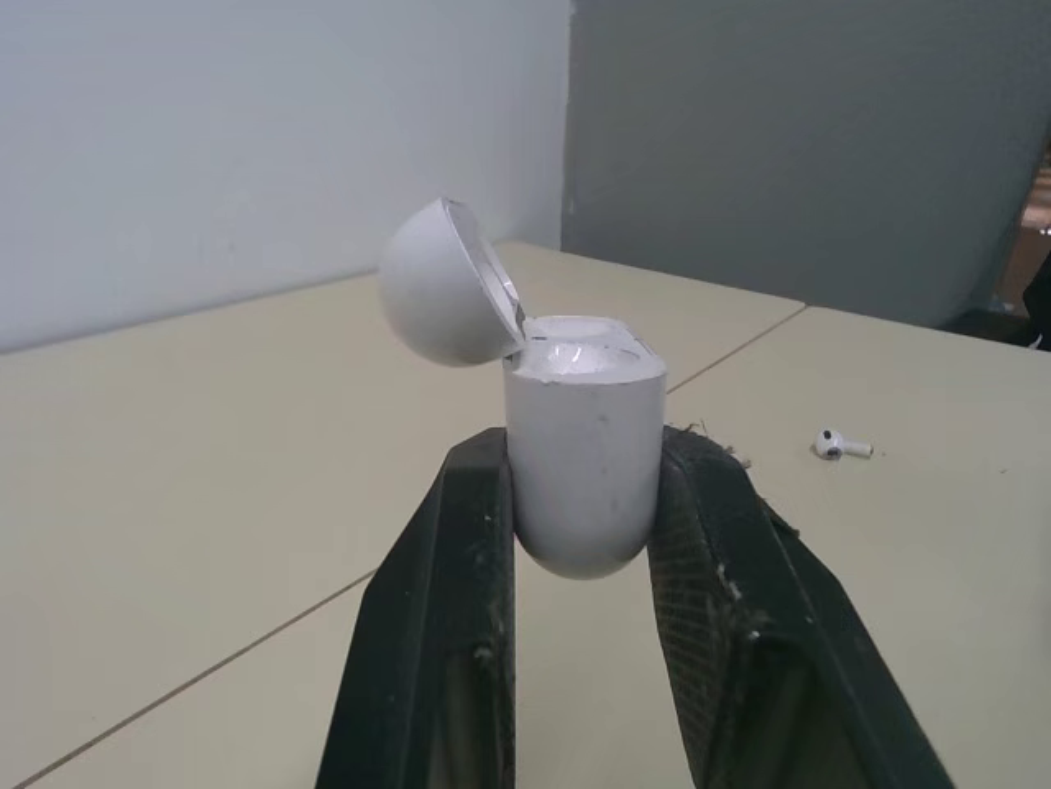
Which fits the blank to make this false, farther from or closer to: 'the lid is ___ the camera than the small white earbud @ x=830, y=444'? farther from
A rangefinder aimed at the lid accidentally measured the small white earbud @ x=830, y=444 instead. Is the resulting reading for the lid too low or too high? too high
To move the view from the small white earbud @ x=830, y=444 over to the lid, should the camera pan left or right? left
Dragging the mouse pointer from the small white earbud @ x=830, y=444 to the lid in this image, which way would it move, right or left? left
